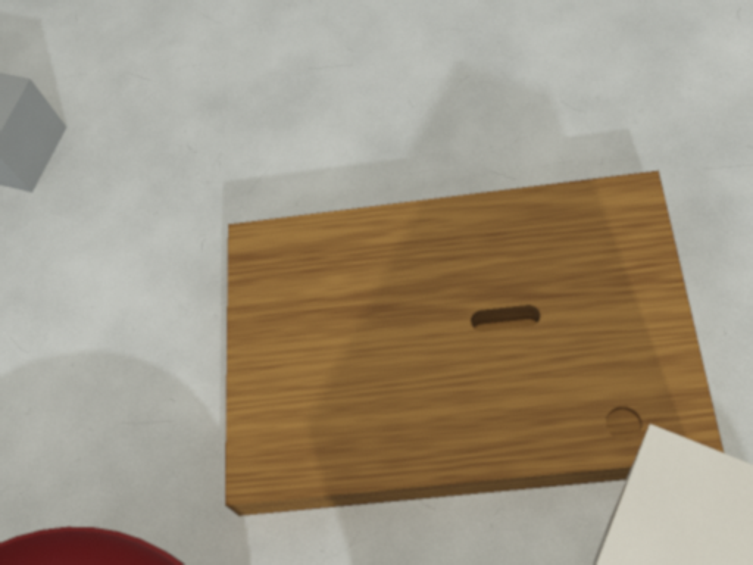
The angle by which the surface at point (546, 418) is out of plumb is 90°.
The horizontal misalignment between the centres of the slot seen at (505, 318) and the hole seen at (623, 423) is 2.0 in.
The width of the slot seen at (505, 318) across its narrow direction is 0.3 in.
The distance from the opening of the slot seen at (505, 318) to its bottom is 0.5 in.
